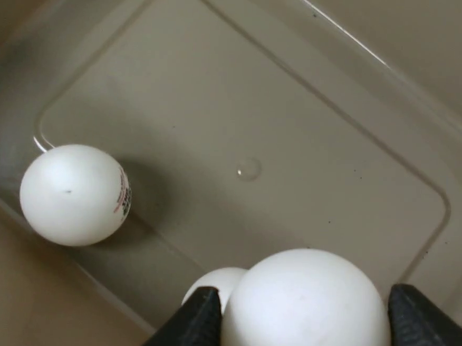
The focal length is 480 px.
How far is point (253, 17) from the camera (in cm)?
22.8
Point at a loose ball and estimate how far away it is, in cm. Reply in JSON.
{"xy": [74, 195], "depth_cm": 17.8}
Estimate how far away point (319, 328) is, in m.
0.098
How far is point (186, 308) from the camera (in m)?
0.102
